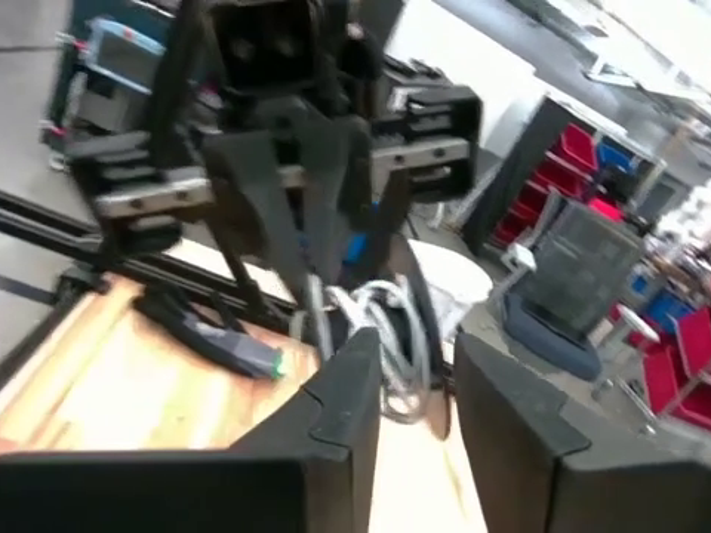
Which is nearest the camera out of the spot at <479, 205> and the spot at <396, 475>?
spot at <396, 475>
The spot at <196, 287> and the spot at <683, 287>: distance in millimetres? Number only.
3352
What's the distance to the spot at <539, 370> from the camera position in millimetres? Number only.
2247
